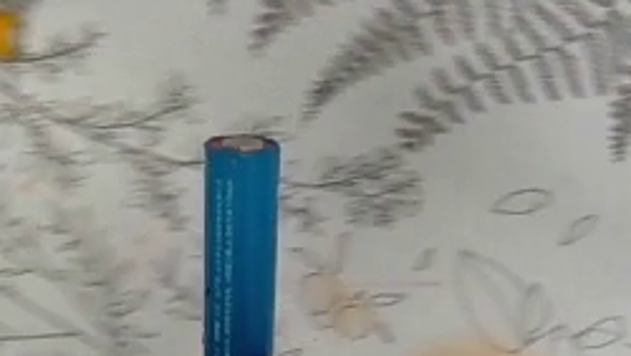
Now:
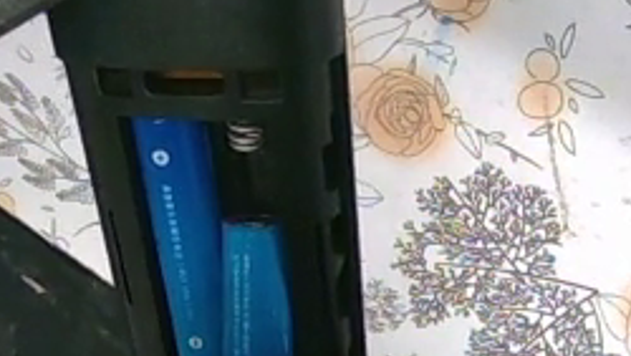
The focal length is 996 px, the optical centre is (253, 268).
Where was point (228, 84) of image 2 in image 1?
moved
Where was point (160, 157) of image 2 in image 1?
out of view
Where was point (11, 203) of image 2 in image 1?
out of view
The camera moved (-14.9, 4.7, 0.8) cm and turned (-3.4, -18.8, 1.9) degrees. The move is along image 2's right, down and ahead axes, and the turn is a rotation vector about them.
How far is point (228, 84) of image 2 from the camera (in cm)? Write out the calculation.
In image 1: it moved, so can't triangulate
Estimated depth ≈ 12.4 cm
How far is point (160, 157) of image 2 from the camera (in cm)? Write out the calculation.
In image 1: out of view, so can't triangulate
Estimated depth ≈ 13.4 cm
